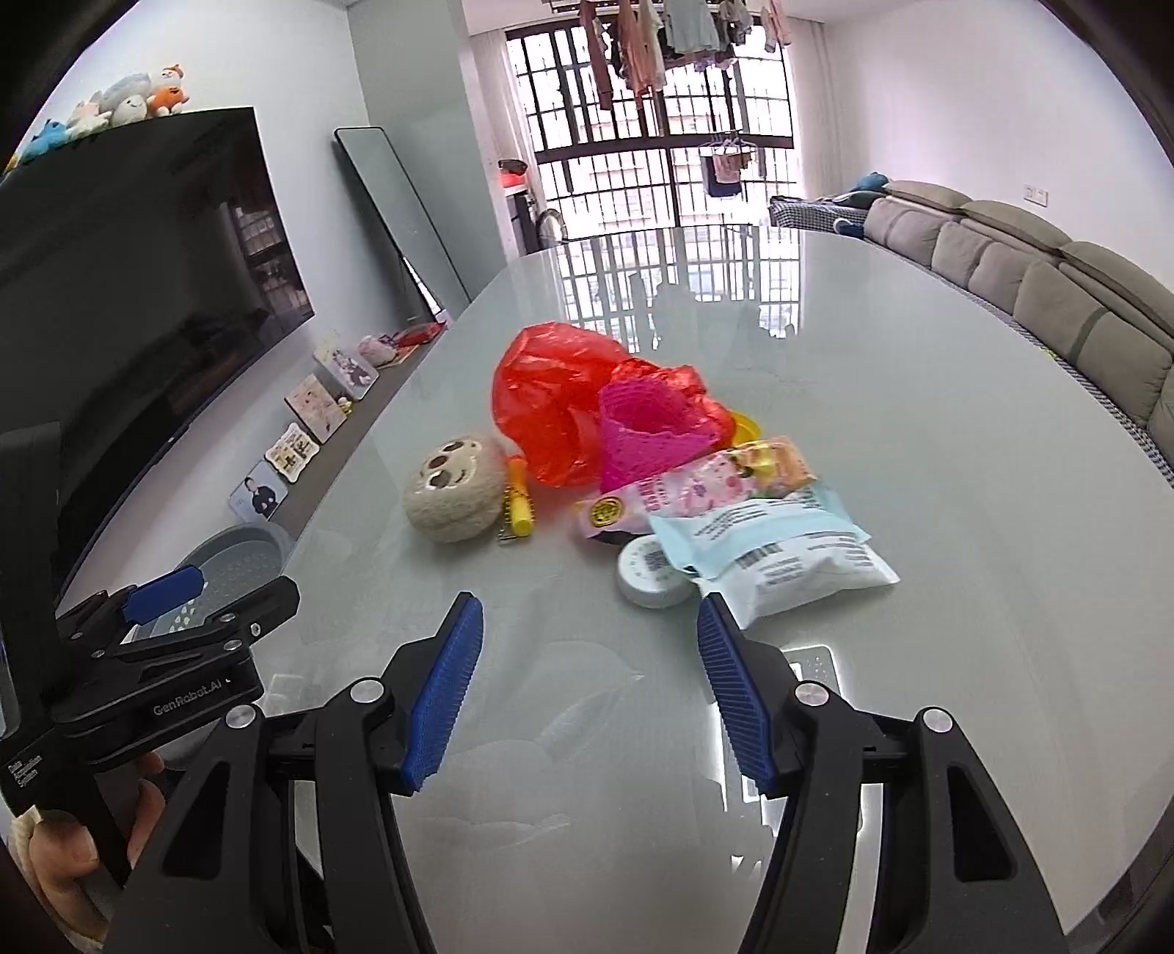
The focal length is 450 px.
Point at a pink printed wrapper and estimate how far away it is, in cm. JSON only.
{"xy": [697, 492], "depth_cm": 22.5}
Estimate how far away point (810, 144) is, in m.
2.486
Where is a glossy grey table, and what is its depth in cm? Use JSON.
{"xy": [954, 456], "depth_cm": 24.3}
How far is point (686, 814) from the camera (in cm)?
13.6
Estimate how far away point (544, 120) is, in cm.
272.2
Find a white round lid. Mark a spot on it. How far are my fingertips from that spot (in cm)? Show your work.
Where the fingertips would meet: at (593, 625), depth: about 12.9 cm
White round lid: at (650, 580), depth: about 20.4 cm
Forward = object depth - fingertip depth = 20.4 - 12.9 = 7.5 cm
Right of the fingertips: about 2.7 cm
Down from the fingertips: about 0.0 cm
Distance = sqrt(forward^2 + right^2 + down^2) = sqrt(7.5^2 + 2.7^2 + 0.0^2) = 8.0 cm
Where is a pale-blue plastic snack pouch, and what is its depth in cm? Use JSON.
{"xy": [771, 551], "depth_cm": 17.3}
